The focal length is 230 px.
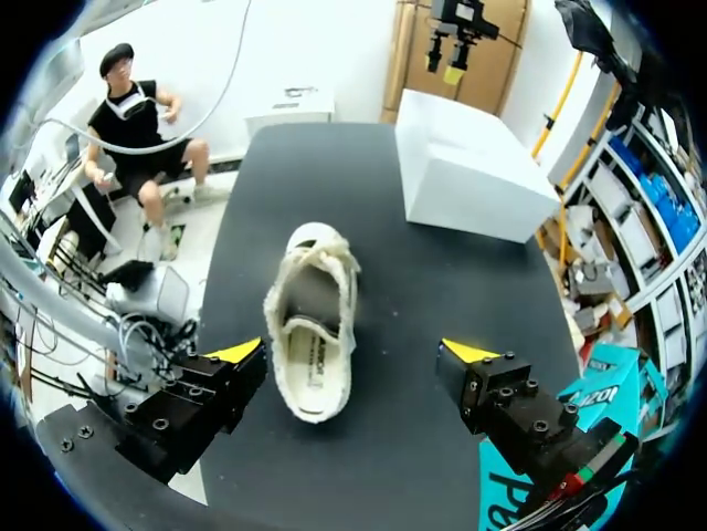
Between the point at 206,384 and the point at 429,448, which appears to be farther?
the point at 429,448

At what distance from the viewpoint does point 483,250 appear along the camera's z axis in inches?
15.63

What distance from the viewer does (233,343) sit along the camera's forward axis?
27.4cm

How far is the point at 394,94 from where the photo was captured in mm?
1073

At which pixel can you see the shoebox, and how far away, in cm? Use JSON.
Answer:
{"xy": [475, 183], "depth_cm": 31.8}

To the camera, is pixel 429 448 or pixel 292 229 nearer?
pixel 429 448

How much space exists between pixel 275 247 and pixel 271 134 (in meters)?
0.402

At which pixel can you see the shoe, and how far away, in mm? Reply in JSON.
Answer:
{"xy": [312, 321], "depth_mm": 228}

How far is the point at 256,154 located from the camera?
50.2cm

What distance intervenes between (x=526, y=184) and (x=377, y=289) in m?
0.315

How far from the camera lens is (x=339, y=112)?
129.0 centimetres

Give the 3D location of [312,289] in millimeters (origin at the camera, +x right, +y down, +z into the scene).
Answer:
(-46, 30, 257)

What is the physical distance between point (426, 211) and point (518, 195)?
17.4 centimetres

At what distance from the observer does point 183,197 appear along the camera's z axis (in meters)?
1.341

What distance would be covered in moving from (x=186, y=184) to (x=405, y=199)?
1848 mm

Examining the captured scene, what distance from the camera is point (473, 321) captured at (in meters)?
0.321

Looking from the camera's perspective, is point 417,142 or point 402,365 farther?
point 417,142

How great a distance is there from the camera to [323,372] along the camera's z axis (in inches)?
9.69

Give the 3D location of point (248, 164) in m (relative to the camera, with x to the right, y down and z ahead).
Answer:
(-0.247, -0.230, 0.477)
